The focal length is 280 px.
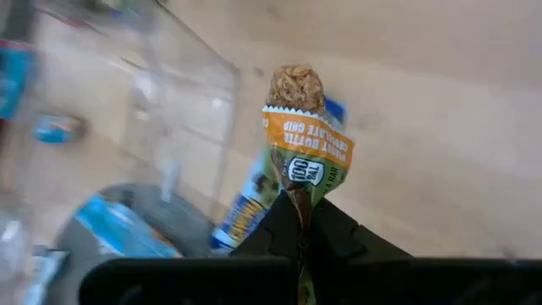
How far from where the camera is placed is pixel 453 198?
14.8 cm

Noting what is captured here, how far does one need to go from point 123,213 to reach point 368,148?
233mm

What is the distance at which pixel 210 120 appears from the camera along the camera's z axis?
244 millimetres

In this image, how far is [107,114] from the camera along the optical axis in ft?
1.070

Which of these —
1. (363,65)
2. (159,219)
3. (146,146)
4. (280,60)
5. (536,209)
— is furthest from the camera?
(146,146)

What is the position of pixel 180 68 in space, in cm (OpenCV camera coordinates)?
(-9.1, -8.5, 27.1)

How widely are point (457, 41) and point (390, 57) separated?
36mm

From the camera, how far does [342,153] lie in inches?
3.62

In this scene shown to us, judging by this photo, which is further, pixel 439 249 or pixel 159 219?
pixel 159 219

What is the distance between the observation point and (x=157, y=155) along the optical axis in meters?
0.273

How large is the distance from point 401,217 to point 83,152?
0.367m

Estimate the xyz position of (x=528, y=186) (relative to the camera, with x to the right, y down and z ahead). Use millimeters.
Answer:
(127, 16, 134)

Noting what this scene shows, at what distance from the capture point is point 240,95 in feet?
0.757

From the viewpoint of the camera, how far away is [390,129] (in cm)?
16.8

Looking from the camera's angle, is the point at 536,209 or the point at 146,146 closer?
the point at 536,209

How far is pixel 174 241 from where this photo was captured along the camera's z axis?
9.64 inches

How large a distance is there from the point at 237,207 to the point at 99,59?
298mm

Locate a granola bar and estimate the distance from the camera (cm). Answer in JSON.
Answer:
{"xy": [304, 147], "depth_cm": 8.4}
